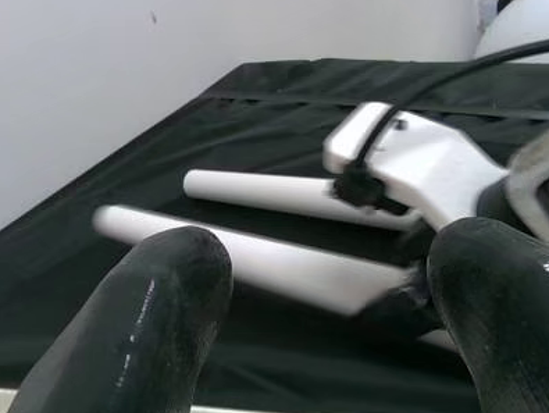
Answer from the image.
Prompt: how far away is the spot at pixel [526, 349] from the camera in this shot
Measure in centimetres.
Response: Its depth is about 6.9 cm.

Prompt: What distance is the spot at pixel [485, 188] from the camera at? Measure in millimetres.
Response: Somewhere near 268 mm.

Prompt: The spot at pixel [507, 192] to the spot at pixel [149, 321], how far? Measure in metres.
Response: Estimated: 0.219 m.

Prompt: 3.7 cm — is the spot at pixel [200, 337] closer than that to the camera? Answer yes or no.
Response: No

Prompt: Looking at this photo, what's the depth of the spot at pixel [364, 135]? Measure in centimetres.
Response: It's 29.7 cm away.

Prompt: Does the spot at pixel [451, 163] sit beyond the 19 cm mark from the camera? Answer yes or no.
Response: Yes

